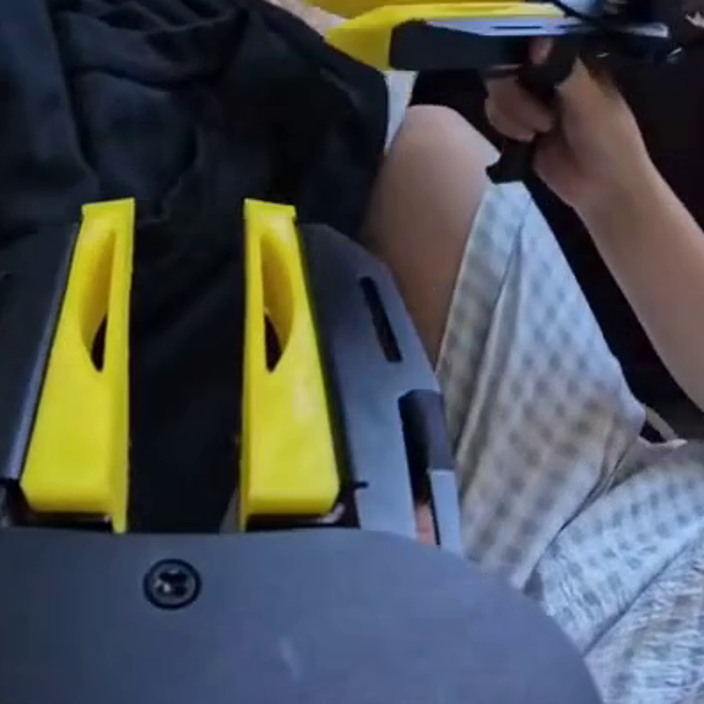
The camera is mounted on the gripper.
What's the distance to the surface at [367, 543] from the camera position? Report lengths in millimetres.
65 millimetres

Camera-to-surface at [30, 549] range? Report lengths in millimetres.
51 millimetres

is the surface at [27, 616] further away than 100 millimetres from cam
Reply YES or NO.
NO

Estimate the distance from the camera to the surface at [142, 577]. Report lengths in millimetres.
54 millimetres

